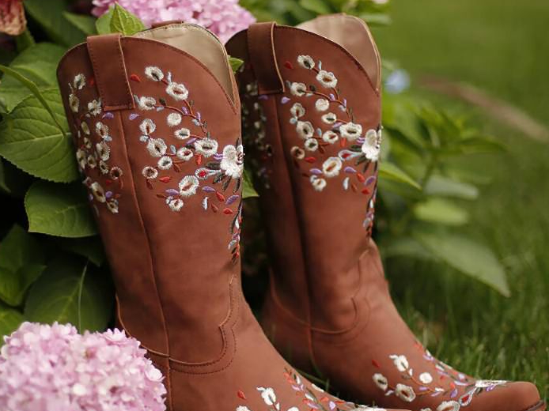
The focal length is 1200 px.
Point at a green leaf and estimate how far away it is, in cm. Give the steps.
Location: (466, 257)
Opposite edges: (414, 231), (509, 290)
Size in the image = √((509 − 414)² + (290 − 231)²) = 112 px
Physical size ≈ 12.0 cm
Depth = focal length × physical size ÷ size in the image = 1200 × 12.0 ÷ 112 = 128.6 cm
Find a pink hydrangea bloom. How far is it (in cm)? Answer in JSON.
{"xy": [78, 405], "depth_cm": 87.3}
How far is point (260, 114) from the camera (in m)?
1.059
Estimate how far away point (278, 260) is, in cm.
111.8
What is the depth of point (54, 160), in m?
1.019
